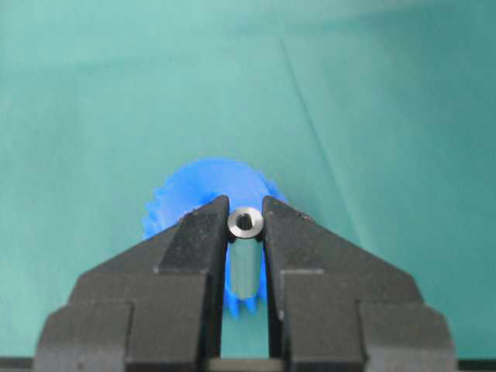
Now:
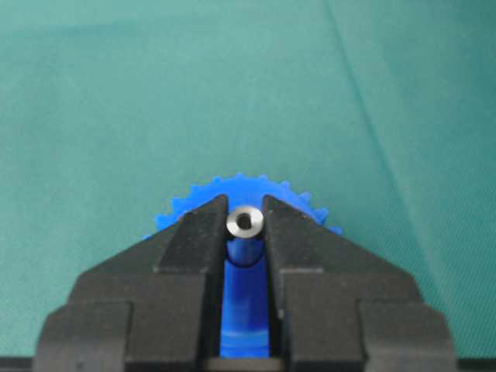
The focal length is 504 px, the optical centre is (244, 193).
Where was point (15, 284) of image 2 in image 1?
[51, 248]
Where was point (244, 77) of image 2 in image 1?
[219, 98]
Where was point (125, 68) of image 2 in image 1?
[129, 93]
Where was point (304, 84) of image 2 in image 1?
[264, 102]
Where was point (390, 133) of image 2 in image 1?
[328, 135]
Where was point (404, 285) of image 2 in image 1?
on the gripper
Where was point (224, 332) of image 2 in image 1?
hidden
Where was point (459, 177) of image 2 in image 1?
[378, 165]
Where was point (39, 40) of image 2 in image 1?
[62, 74]
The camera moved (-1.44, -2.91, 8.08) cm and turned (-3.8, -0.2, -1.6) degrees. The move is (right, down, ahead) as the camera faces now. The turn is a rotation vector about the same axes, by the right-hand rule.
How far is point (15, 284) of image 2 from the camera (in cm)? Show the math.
In image 1: (51, 248)
Lens distortion: small
With the camera's turn undone = (51, 248) rotated by (3.8, 0.2, 1.6) degrees = (53, 209)
Shift in y = 209 - 284 = -75 px
Pixels from centre = 209 - 193 = 16 px
Depth = (focal length * move down - pixels from centre * move ahead) / shift = (504 * (-2.91) - 16 * 8.08) / (-75) = (-1466.64 - 129.28) / (-75) = -1595.92 / (-75) = 21.3 cm
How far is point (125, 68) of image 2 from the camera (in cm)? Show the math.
In image 1: (129, 93)
Lens distortion: small
With the camera's turn undone = (129, 93) rotated by (3.8, 0.2, 1.6) degrees = (132, 55)
Shift in y = 55 - 68 = -13 px
Pixels from centre = 55 - 193 = -138 px
Depth = (focal length * move down - pixels from centre * move ahead) / shift = (504 * (-2.91) - (-138) * 8.08) / (-13) = (-1466.64 - (-1115.04)) / (-13) = -351.6 / (-13) = 27.0 cm
